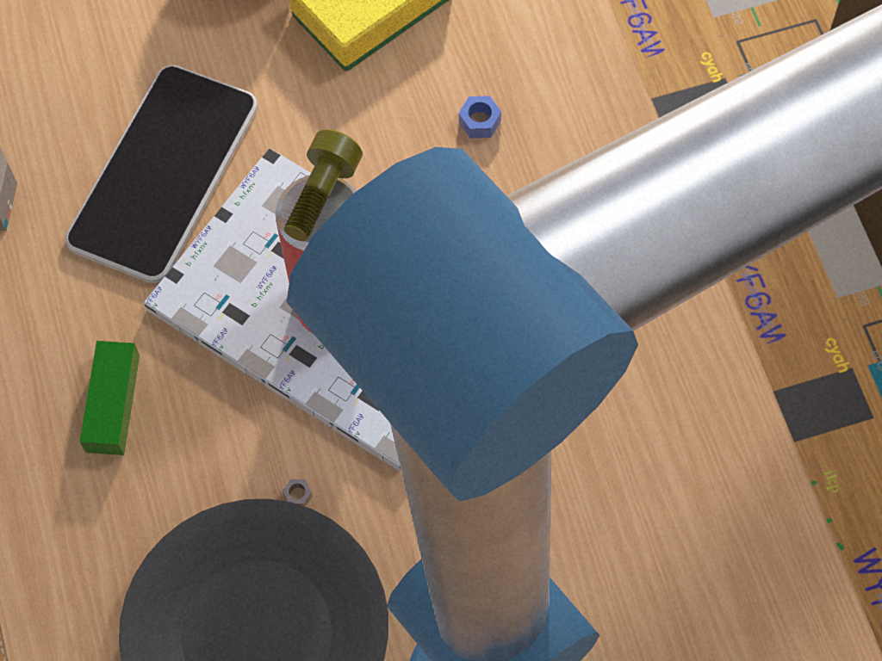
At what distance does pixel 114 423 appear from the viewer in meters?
1.161

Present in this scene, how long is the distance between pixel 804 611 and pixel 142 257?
489mm

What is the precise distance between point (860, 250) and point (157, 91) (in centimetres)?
90.7

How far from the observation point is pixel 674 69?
6.584ft

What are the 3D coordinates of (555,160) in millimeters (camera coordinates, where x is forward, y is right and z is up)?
(1257, 79, 117)

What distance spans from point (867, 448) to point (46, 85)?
933mm

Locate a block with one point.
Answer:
(109, 398)

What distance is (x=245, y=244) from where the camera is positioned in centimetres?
122.0

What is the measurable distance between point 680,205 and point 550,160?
2.232ft

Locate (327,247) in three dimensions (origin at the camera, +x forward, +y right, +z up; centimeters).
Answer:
(55.3, -3.4, 2.5)

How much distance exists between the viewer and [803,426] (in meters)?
1.834

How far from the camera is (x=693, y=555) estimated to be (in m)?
1.141

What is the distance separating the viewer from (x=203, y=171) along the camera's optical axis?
124.8 centimetres

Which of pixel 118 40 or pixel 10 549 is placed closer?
pixel 10 549

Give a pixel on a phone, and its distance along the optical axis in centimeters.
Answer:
(162, 174), 124.8 centimeters

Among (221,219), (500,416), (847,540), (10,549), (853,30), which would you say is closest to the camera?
(500,416)

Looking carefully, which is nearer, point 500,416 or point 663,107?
point 500,416

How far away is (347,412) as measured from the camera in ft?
3.838

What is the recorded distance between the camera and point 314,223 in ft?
3.473
